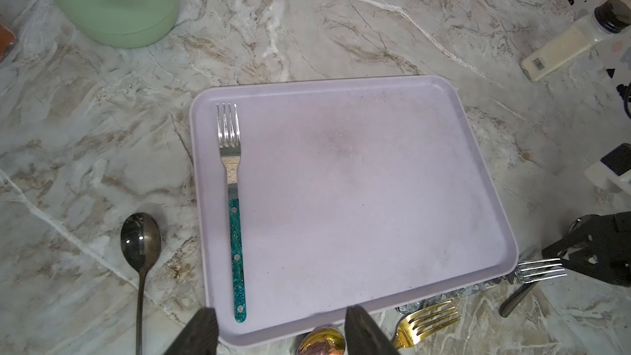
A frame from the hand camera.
The arm's lateral step to align the jaws with the shallow lilac plastic tray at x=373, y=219 is 10.7 cm right.
The side offset from the fingertips to the teal-handled fork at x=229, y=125 works out to 6.6 cm left.
The axial distance from the jaws to the teal-handled fork is 22.3 cm.
